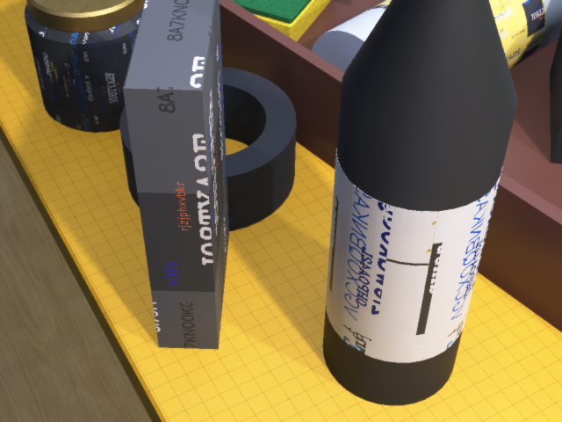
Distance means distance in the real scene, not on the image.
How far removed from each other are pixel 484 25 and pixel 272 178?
245 millimetres

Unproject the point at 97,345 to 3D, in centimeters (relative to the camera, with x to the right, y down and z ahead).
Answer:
(-29.7, 21.8, 148.5)

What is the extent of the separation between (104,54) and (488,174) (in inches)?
12.27

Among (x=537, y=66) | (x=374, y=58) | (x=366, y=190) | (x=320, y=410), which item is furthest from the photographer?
(x=537, y=66)

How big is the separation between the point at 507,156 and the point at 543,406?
20.3 centimetres

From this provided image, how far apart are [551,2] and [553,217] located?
232mm

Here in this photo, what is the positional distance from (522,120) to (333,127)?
0.154 meters

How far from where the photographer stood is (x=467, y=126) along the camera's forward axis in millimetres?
369

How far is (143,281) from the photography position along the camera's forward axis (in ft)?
1.849

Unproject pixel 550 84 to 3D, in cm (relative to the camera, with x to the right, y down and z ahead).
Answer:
(20.5, -9.6, 70.1)

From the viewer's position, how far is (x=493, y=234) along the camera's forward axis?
54.4cm

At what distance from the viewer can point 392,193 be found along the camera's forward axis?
15.51 inches

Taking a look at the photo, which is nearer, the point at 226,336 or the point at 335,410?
the point at 335,410

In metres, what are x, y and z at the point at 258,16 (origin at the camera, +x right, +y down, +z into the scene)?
(-0.018, -0.153, 0.725)

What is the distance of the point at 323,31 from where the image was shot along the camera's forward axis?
752mm

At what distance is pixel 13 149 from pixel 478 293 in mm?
337

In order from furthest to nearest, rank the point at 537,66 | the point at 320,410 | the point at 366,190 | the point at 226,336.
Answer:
the point at 537,66 > the point at 226,336 > the point at 320,410 > the point at 366,190

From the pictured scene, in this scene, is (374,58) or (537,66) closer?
(374,58)

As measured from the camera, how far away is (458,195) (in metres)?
0.393

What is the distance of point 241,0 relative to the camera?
0.728 meters

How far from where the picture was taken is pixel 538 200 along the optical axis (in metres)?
0.510

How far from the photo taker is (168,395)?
506mm

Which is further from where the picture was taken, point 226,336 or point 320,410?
point 226,336
